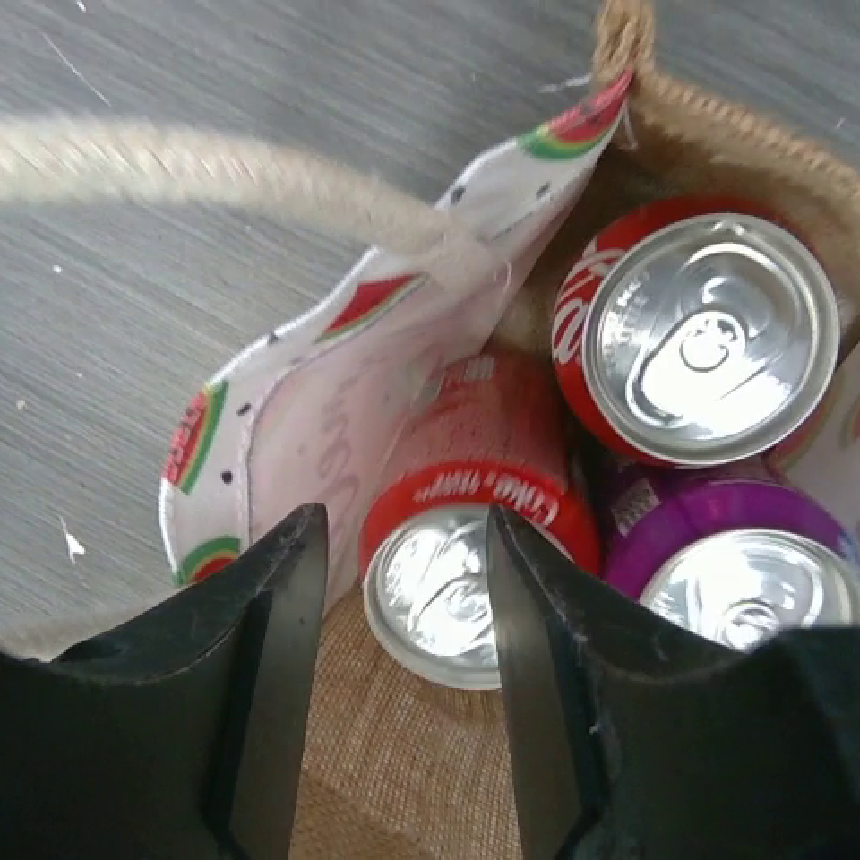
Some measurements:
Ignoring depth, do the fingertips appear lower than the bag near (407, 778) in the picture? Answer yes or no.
No.
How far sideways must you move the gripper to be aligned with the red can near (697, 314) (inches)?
2.5 right
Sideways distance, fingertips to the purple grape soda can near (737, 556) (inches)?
3.1 right
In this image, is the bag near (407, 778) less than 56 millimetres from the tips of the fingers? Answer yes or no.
No.
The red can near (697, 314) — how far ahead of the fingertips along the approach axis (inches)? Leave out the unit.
1.4
